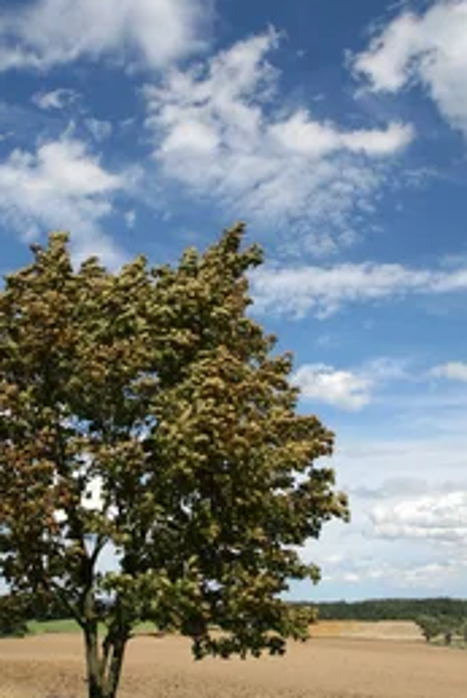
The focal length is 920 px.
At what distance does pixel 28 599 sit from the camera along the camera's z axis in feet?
46.3

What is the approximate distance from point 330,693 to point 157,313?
35.2 metres

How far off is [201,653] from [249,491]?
8.49ft

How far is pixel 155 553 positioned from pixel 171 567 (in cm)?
31

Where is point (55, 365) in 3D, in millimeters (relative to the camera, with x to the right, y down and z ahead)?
(-2756, 275, 14171)

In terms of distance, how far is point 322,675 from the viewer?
61.1 meters

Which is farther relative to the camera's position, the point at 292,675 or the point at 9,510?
the point at 292,675

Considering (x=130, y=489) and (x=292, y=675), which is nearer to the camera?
(x=130, y=489)

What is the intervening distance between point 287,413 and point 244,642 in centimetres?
349

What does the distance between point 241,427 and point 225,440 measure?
39cm

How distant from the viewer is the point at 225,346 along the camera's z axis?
580 inches

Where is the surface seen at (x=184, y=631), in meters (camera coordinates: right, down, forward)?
(-0.72, 4.13, 13.55)

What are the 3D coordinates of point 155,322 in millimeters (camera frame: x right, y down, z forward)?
(-1216, -391, 14173)

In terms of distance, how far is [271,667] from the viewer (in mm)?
72623

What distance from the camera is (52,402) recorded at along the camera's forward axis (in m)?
14.4

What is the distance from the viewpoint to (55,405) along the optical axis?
14.2 metres

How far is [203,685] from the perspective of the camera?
1885 inches

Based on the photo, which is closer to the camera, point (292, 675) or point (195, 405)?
point (195, 405)

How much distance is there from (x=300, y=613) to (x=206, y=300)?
16.4 feet

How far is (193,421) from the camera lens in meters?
12.5

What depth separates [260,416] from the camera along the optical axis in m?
14.7
